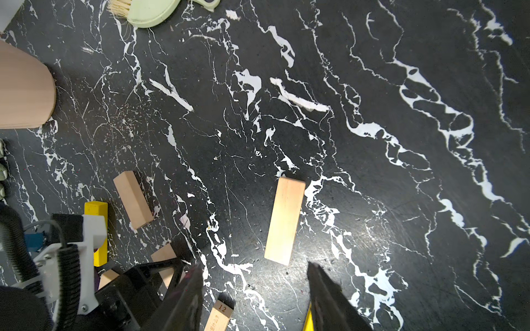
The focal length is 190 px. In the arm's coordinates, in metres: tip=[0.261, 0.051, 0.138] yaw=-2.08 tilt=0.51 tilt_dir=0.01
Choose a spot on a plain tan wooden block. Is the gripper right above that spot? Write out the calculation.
Plain tan wooden block: pixel (289, 190)
Spot straight below the gripper: (285, 214)
Gap right in the picture ≈ 0.004 m
Gap up in the picture ≈ 0.025 m
Picture right, in the arm's axes = (cos(yaw), sin(yaw)) = (cos(-2.08), sin(-2.08)) = (-0.487, -0.873)
Picture up, in the arm's axes = (-sin(yaw), cos(yaw)) = (0.873, -0.487)
Move = gap right × picture right + gap up × picture up = 0.004 × (-0.487, -0.873) + 0.025 × (0.873, -0.487) = (0.020, -0.016) m
New position = tip + move = (0.261, 0.051) + (0.020, -0.016) = (0.281, 0.035) m
Distance to move = √(0.020² + (-0.016)²) = 0.026 m
Lined up (within 0.02 m)? 0.026 ≥ 0.02, so no
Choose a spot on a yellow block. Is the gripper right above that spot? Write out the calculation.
Yellow block: pixel (96, 208)
Spot straight below the gripper: (285, 214)
Gap right in the picture ≈ -0.282 m
Gap up in the picture ≈ -0.014 m (as if seen from straight overhead; perspective puts the point's pixel above the landing spot)
Picture right, in the arm's axes = (cos(yaw), sin(yaw)) = (cos(-2.08), sin(-2.08)) = (-0.487, -0.873)
Picture up, in the arm's axes = (-sin(yaw), cos(yaw)) = (0.873, -0.487)
Move = gap right × picture right + gap up × picture up = -0.282 × (-0.487, -0.873) + (-0.014) × (0.873, -0.487) = (0.125, 0.253) m
New position = tip + move = (0.261, 0.051) + (0.125, 0.253) = (0.386, 0.304) m
Distance to move = √(0.125² + 0.253²) = 0.282 m
Lined up (within 0.02 m)? 0.282 ≥ 0.02, so no
